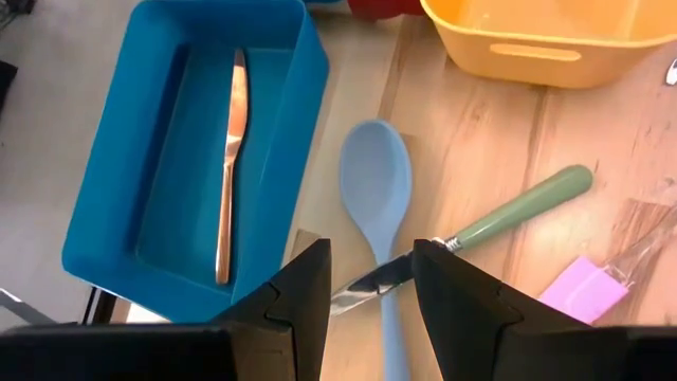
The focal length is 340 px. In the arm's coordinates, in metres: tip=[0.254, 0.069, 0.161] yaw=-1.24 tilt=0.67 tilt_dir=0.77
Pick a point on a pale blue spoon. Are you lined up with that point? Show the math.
Pale blue spoon: at (372, 201)
Going straight down, the gripper lands at: (425, 269)
Offset right in the image: about -0.035 m
Offset up in the image: about 0.050 m
Image right, in the arm's axes = (cos(yaw), sin(yaw)) = (cos(-1.24), sin(-1.24)) = (0.325, -0.946)
Image up, in the arm's axes = (-sin(yaw), cos(yaw)) = (0.946, 0.325)
Move = offset right * image right + offset up * image up = -0.035 * (0.325, -0.946) + 0.050 * (0.946, 0.325) = (0.036, 0.049) m
Target = tip + move = (0.254, 0.069) + (0.036, 0.049) = (0.290, 0.118) m
Length of the move = sqrt(0.036^2 + 0.049^2) = 0.061 m
Lined up (within 0.02 m)? 0.061 >= 0.02, so no
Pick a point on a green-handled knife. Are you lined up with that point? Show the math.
Green-handled knife: at (508, 216)
Going straight down, the gripper lands at: (425, 269)
Offset right in the image: about 0.059 m
Offset up in the image: about 0.034 m
Image right, in the arm's axes = (cos(yaw), sin(yaw)) = (cos(-1.24), sin(-1.24)) = (0.325, -0.946)
Image up, in the arm's axes = (-sin(yaw), cos(yaw)) = (0.946, 0.325)
Move = offset right * image right + offset up * image up = 0.059 * (0.325, -0.946) + 0.034 * (0.946, 0.325) = (0.051, -0.045) m
Target = tip + move = (0.254, 0.069) + (0.051, -0.045) = (0.305, 0.024) m
Length of the move = sqrt(0.051^2 + (-0.045)^2) = 0.068 m
Lined up (within 0.02 m)? 0.068 >= 0.02, so no
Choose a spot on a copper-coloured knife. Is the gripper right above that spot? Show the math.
Copper-coloured knife: at (230, 159)
Going straight down, the gripper lands at: (425, 269)
Offset right in the image: about -0.171 m
Offset up in the image: about 0.102 m
Image right, in the arm's axes = (cos(yaw), sin(yaw)) = (cos(-1.24), sin(-1.24)) = (0.325, -0.946)
Image up, in the arm's axes = (-sin(yaw), cos(yaw)) = (0.946, 0.325)
Move = offset right * image right + offset up * image up = -0.171 * (0.325, -0.946) + 0.102 * (0.946, 0.325) = (0.041, 0.195) m
Target = tip + move = (0.254, 0.069) + (0.041, 0.195) = (0.295, 0.264) m
Length of the move = sqrt(0.041^2 + 0.195^2) = 0.199 m
Lined up (within 0.02 m)? 0.199 >= 0.02, so no
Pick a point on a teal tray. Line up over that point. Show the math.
Teal tray: at (116, 201)
Going straight down, the gripper lands at: (425, 269)
Offset right in the image: about -0.281 m
Offset up in the image: about 0.065 m
Image right, in the arm's axes = (cos(yaw), sin(yaw)) = (cos(-1.24), sin(-1.24)) = (0.325, -0.946)
Image up, in the arm's axes = (-sin(yaw), cos(yaw)) = (0.946, 0.325)
Move = offset right * image right + offset up * image up = -0.281 * (0.325, -0.946) + 0.065 * (0.946, 0.325) = (-0.030, 0.287) m
Target = tip + move = (0.254, 0.069) + (-0.030, 0.287) = (0.224, 0.356) m
Length of the move = sqrt((-0.030)^2 + 0.287^2) = 0.289 m
Already lined up (within 0.02 m)? 0.289 >= 0.02, so no
